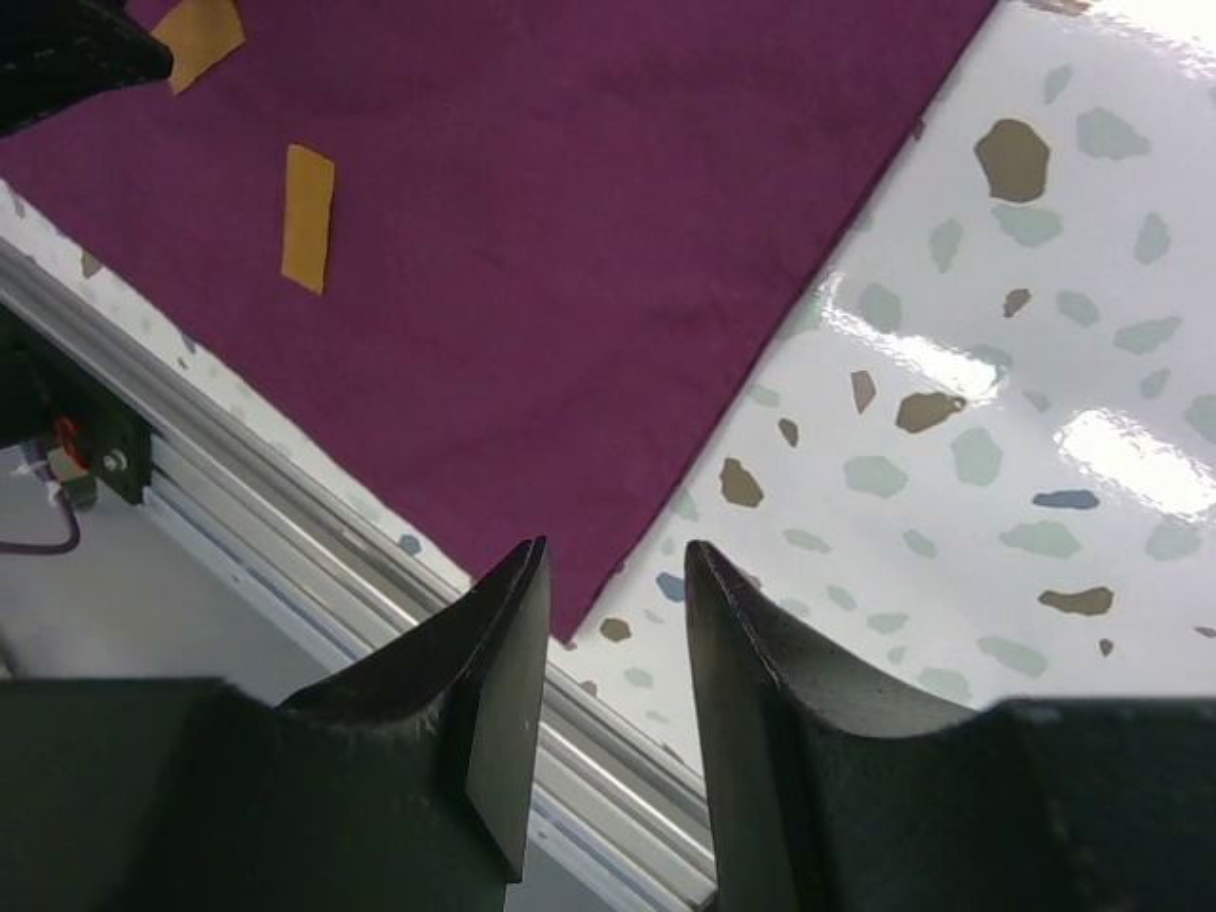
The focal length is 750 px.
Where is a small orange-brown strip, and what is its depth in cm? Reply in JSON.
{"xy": [310, 171], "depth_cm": 29.8}
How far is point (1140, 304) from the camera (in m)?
0.186
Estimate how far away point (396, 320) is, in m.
0.309
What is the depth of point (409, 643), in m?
0.092
